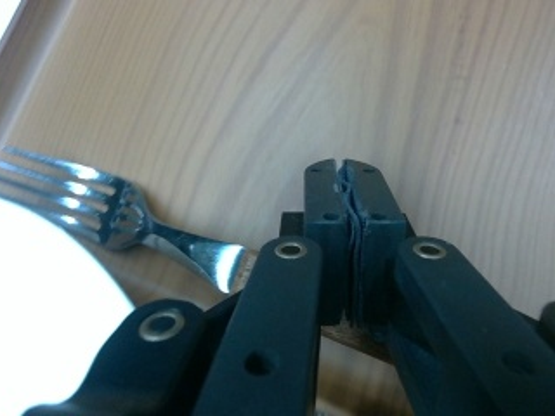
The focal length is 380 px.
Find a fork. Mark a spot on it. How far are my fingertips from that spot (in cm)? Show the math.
Where the fingertips would meet: pixel (330, 191), depth ~ 10.8 cm
Fork: pixel (82, 196), depth ~ 13.2 cm
Forward = object depth - fingertip depth = 13.2 - 10.8 = 2.4 cm
Right of the fingertips ~ -8.7 cm
Down from the fingertips ~ 0.1 cm
Total distance = sqrt(forward**2 + right**2 + down**2) = sqrt(2.4**2 + (-8.7)**2 + 0.1**2) = 9.0 cm
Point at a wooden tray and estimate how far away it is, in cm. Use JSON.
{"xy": [507, 103], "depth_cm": 10.7}
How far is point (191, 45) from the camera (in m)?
0.140
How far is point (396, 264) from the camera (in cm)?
7.6
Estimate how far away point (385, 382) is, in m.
0.094
